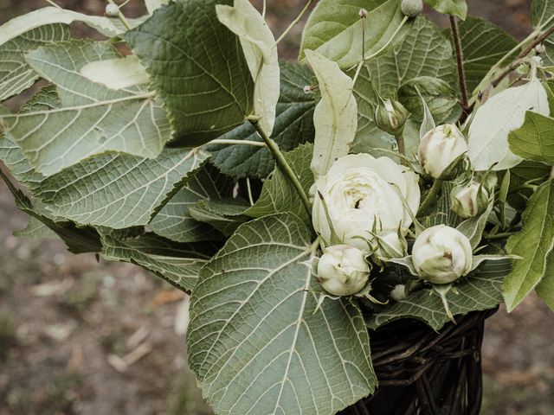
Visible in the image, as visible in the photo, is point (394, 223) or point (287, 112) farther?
point (287, 112)

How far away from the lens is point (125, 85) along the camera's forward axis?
0.41 m

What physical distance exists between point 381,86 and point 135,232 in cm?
25

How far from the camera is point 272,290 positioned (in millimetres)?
517

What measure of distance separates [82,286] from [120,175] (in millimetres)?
1152

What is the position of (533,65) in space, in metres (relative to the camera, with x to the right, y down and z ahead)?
(0.19, -0.10, 0.52)

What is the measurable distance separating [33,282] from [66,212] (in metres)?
1.19

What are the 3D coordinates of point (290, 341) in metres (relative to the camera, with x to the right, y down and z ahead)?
(0.01, 0.09, 0.51)

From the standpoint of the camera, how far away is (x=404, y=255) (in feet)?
1.55

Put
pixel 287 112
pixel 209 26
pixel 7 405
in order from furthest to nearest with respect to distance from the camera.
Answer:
pixel 7 405 > pixel 287 112 > pixel 209 26

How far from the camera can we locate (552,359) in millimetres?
1462

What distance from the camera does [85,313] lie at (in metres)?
1.59

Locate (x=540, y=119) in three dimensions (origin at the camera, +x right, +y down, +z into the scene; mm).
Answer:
(166, -55, 454)

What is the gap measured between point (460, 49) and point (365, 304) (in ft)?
0.80

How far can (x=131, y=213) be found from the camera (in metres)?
0.53

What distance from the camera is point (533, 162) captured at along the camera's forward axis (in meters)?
0.52

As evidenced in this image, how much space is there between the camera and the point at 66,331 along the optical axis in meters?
1.55

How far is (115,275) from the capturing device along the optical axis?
65.4 inches

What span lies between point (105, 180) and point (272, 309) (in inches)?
6.3

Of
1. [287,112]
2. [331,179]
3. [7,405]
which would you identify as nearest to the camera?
[331,179]

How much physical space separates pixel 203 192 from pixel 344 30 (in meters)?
0.19

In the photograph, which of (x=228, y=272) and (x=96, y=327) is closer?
(x=228, y=272)
